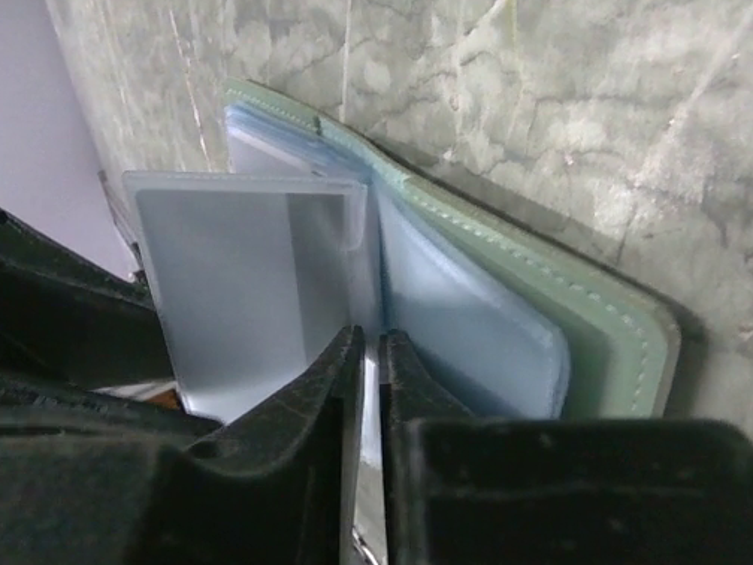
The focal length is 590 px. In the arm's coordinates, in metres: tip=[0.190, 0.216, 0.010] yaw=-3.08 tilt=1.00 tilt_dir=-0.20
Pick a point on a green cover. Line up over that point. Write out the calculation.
Green cover: at (622, 334)
Where the gripper would land: (384, 332)
Offset right in the image: about 0.060 m
Offset up in the image: about 0.049 m
Image right, in the arm's axes = (cos(yaw), sin(yaw)) = (cos(-3.08), sin(-3.08)) = (-0.998, -0.062)
Image up, in the arm's axes = (-sin(yaw), cos(yaw)) = (0.062, -0.998)
Move = offset right * image right + offset up * image up = 0.060 * (-0.998, -0.062) + 0.049 * (0.062, -0.998) = (-0.057, -0.053) m
Goal = tip + move = (0.190, 0.216) + (-0.057, -0.053) = (0.133, 0.163) m
Length of the move = sqrt((-0.057)^2 + (-0.053)^2) = 0.078 m
Lined up to begin with (within 0.02 m)? 0.078 >= 0.02, so no
